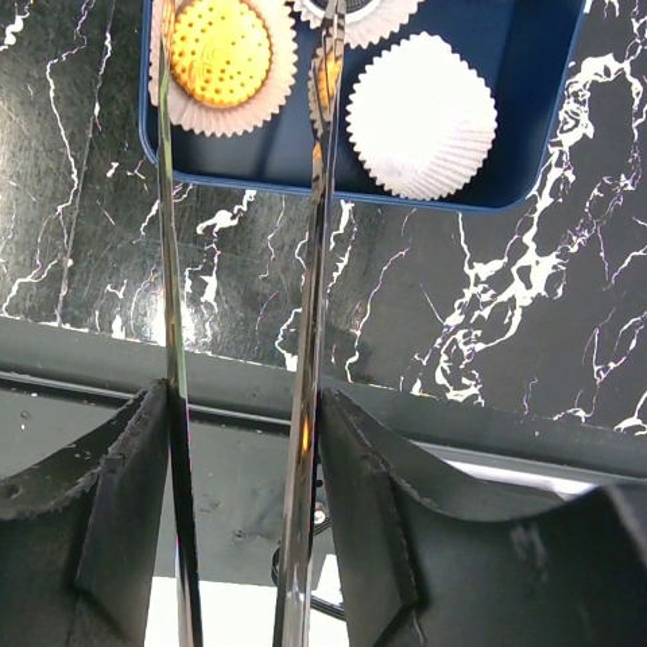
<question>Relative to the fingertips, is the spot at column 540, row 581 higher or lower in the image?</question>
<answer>The spot at column 540, row 581 is lower in the image.</answer>
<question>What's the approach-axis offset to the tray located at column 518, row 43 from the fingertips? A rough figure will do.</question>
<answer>About 20cm along the axis.</answer>
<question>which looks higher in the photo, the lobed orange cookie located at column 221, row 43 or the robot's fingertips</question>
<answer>The lobed orange cookie located at column 221, row 43 is higher in the photo.</answer>
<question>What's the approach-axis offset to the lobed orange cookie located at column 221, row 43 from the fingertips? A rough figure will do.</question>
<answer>About 18cm along the axis.</answer>
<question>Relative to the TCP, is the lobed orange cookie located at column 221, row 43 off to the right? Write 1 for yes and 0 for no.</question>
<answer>0</answer>
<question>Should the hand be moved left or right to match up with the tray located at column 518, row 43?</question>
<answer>From what I can see, right.</answer>
